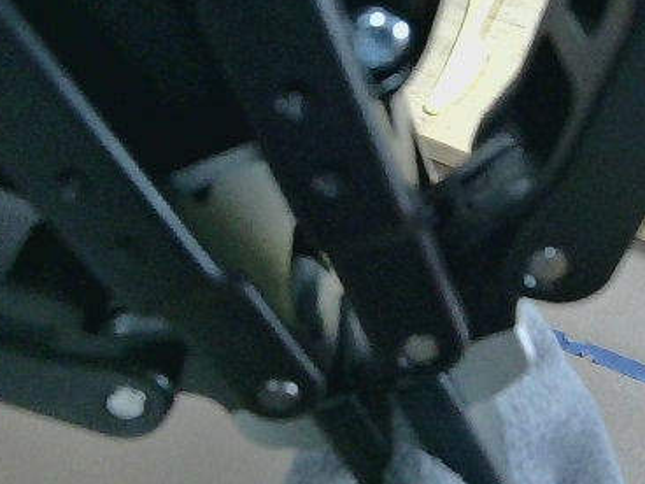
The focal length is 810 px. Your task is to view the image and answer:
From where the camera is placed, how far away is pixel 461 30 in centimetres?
54.2

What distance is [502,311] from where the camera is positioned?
4.23 inches

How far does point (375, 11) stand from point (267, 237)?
0.109 ft

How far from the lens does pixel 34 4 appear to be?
0.078 m

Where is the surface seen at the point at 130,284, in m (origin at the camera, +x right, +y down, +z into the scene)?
(-0.022, 0.005, 0.098)

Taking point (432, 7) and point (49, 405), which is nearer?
point (432, 7)

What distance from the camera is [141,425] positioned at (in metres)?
0.113

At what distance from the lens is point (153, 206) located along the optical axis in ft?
0.296

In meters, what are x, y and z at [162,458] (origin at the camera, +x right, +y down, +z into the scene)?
(-0.072, 0.098, 0.380)

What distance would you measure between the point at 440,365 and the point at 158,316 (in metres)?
0.037

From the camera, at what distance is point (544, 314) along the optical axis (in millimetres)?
417

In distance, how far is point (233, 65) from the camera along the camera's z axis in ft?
0.261

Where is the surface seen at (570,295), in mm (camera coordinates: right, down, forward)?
(32, 7, 101)

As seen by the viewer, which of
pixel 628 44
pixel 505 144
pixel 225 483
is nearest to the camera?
pixel 628 44

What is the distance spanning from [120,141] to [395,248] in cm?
3.3

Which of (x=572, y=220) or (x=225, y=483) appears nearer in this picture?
(x=572, y=220)

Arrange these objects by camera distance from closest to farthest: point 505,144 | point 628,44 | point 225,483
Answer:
point 628,44 → point 505,144 → point 225,483

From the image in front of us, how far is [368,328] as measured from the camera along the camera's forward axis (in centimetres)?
10.4

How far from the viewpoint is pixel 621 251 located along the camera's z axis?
95mm

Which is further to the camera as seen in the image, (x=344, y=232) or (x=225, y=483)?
(x=225, y=483)

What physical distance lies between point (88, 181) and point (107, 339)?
0.027 m

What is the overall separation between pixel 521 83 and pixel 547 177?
0.015 metres
